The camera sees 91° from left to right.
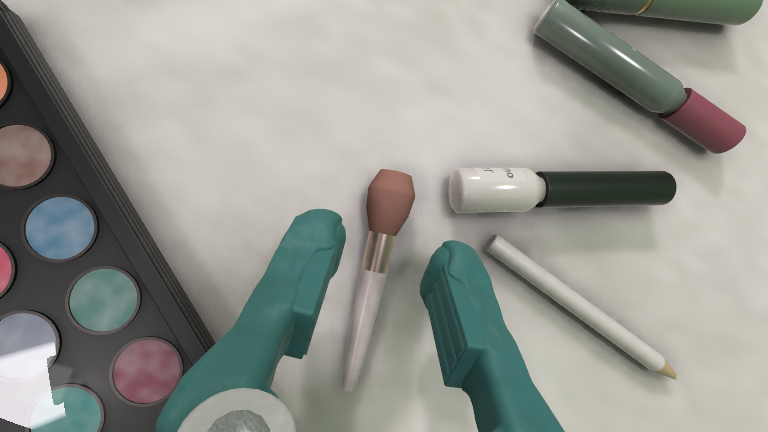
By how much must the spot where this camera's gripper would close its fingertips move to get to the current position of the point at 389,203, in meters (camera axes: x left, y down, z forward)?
(-0.002, -0.017, 0.011)

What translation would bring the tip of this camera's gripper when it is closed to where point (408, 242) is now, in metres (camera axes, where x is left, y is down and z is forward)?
(-0.010, -0.002, 0.028)

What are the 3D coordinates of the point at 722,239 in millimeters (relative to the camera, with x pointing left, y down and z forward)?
(-154, 11, 173)

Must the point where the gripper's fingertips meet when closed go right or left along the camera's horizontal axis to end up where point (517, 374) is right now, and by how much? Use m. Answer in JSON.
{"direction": "right", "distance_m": 0.030}

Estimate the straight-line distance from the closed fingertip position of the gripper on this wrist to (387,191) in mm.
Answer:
24

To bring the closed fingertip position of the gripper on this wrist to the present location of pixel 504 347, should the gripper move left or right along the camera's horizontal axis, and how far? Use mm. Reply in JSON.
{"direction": "right", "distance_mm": 29}

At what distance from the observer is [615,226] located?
6.44 inches

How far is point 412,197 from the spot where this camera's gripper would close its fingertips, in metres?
0.027

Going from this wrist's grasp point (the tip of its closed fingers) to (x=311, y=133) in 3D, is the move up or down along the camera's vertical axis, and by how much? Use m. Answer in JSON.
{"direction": "up", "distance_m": 0.045}

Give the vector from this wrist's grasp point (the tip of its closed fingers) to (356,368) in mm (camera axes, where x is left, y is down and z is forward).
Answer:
(10, 42, 14)

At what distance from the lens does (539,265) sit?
15.2cm

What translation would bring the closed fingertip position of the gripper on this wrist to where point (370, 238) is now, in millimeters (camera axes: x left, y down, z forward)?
(5, -5, 15)

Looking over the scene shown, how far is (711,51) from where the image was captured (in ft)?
0.588

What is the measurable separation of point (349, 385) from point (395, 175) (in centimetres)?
7.7

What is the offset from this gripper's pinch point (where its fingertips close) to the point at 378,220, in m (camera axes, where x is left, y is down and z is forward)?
(0.002, -0.011, 0.013)

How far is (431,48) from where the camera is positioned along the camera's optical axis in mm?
158

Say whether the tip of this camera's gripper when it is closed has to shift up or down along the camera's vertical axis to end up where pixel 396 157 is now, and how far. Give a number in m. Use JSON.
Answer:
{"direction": "up", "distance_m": 0.036}

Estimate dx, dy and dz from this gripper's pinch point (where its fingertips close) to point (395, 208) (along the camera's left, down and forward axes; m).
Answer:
(-0.004, -0.015, 0.011)

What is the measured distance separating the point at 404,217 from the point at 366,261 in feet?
0.069
